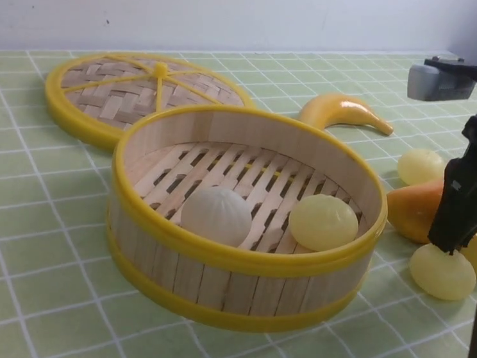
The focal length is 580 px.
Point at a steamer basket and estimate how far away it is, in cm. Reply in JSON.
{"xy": [267, 286], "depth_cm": 38.2}
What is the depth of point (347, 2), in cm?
93.1
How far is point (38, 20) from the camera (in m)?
0.68
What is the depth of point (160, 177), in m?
0.48
